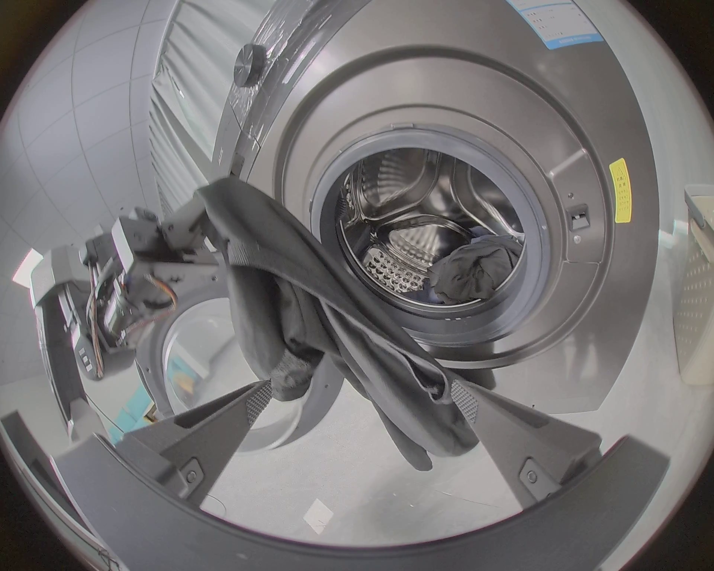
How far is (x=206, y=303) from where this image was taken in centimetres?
28.6

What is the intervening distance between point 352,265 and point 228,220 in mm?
286

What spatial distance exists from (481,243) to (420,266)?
296 millimetres

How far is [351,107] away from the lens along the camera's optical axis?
150 millimetres

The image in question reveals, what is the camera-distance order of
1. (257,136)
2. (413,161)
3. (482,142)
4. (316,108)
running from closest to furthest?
(482,142)
(316,108)
(257,136)
(413,161)

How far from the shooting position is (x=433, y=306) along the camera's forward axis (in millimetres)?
369

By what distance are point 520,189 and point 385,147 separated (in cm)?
12.8

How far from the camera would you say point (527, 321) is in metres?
0.195

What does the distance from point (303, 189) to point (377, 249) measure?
38.3cm

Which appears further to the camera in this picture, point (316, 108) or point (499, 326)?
point (499, 326)

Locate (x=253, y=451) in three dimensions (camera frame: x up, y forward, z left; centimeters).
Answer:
(-31.1, 26.1, 19.5)

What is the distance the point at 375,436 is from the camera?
51.5 cm

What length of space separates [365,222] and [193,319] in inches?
20.09

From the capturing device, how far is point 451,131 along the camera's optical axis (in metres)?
0.126

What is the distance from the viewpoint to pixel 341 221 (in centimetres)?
34.3

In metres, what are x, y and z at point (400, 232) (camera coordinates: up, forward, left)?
(0.161, 0.575, -0.131)

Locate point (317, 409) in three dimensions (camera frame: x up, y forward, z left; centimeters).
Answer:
(-27.8, 38.0, 8.9)

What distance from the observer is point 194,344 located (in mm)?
277

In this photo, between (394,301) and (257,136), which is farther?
(394,301)

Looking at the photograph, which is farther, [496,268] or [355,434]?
[355,434]

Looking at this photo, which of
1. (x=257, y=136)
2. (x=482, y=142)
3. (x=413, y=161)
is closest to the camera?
(x=482, y=142)

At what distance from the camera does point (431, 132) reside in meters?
0.134

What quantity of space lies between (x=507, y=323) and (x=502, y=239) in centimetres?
19.7
